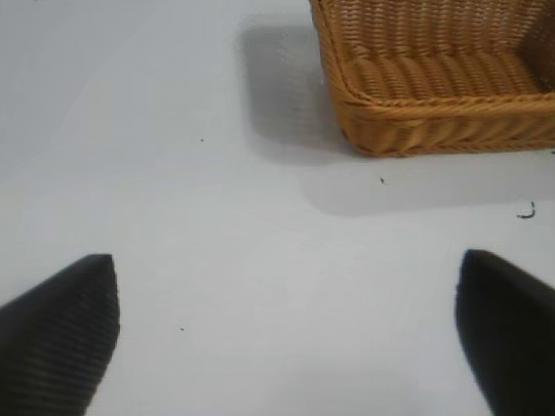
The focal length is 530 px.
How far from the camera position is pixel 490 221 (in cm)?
43.8

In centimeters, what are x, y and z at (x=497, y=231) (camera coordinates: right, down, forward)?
(18.1, 1.9, 43.4)

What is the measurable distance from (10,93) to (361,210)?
34.2 cm

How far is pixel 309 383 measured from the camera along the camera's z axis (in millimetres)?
359

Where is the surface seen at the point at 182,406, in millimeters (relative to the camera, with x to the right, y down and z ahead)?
(-61, 126, 349)

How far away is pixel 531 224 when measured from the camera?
440mm

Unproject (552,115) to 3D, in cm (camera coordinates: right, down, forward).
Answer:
(22.2, -7.5, 42.1)

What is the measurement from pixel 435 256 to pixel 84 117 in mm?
332

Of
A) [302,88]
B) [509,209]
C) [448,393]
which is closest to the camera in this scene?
[448,393]

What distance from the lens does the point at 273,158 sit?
0.47 m

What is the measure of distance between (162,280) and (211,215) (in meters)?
0.07

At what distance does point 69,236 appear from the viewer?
41.6cm

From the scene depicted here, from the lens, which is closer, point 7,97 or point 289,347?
point 289,347

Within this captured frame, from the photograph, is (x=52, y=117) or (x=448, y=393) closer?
(x=448, y=393)

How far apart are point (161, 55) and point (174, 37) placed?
0.03 m

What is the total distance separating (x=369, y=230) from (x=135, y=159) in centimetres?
20.9

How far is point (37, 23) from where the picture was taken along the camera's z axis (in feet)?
1.86

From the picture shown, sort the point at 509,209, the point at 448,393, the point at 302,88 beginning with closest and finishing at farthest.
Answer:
the point at 448,393 → the point at 509,209 → the point at 302,88

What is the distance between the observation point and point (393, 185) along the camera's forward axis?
455 millimetres

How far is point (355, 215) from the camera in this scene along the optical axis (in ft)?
1.43

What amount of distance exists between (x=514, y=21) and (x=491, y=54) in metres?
0.04

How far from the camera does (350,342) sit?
1.230 ft
